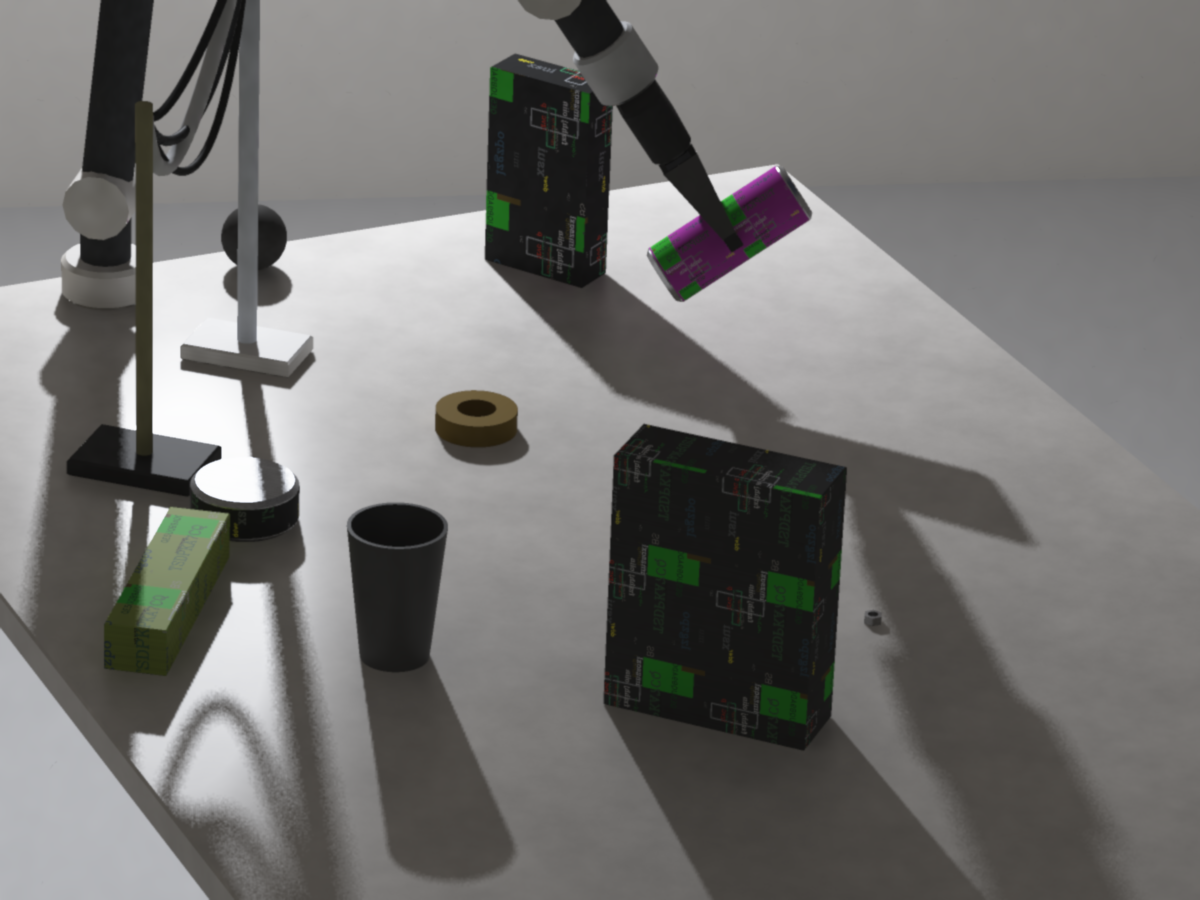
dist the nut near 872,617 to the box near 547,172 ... 0.67 m
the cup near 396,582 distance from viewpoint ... 3.96 m
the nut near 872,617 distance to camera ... 4.10 m
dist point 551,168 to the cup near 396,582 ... 0.73 m
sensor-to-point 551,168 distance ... 4.60 m
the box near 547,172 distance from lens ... 4.60 m
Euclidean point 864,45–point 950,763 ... 3.28 m
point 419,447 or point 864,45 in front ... point 419,447
